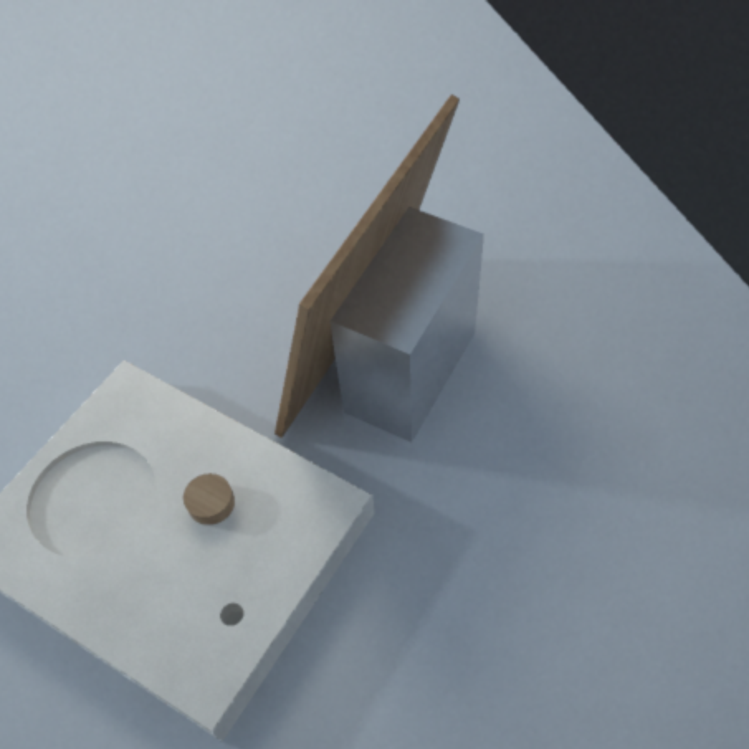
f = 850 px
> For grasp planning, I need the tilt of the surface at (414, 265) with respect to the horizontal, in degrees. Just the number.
0
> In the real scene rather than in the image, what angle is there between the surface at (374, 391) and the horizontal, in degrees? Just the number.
90
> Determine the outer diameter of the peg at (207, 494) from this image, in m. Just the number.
0.020
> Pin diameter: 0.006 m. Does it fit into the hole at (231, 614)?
Yes
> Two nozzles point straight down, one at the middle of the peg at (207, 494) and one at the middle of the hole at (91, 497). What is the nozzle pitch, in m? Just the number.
0.050
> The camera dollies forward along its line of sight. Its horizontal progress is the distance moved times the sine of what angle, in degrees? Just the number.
33
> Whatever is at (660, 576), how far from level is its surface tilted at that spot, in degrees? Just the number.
0
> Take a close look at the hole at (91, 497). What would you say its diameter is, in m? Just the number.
0.053
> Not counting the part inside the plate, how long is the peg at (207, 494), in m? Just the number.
0.009
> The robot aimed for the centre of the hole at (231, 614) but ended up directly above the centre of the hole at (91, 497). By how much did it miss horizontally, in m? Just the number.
0.081
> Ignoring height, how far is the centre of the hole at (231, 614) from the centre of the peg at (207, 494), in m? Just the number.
0.049
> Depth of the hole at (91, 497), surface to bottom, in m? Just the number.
0.004
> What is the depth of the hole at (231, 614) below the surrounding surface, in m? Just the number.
0.013
